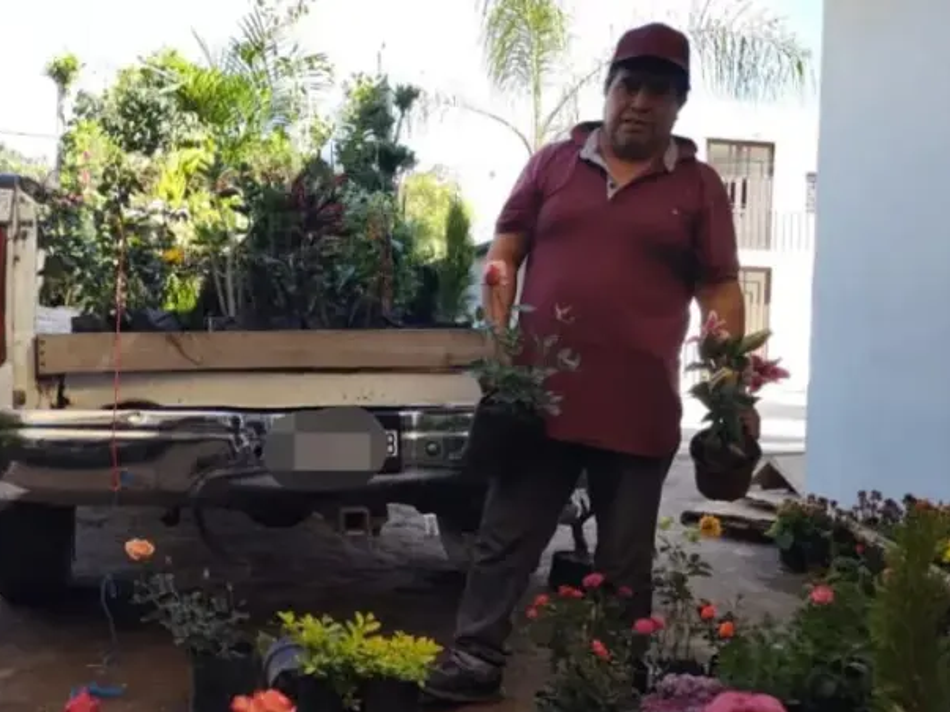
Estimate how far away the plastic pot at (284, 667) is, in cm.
272.1
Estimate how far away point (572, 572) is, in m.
4.402
